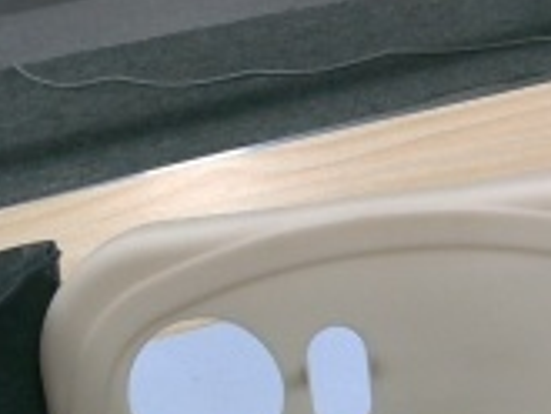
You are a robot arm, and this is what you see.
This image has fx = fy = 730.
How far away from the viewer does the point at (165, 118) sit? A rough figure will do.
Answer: 1.3 m.
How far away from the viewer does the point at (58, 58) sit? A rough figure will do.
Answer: 1.5 m.
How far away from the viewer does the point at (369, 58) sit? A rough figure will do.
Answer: 1.4 m.
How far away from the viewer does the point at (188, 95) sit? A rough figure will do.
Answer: 1.4 m.
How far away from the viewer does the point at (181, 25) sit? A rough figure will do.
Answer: 1.5 m.
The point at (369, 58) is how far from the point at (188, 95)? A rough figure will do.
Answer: 0.3 m.
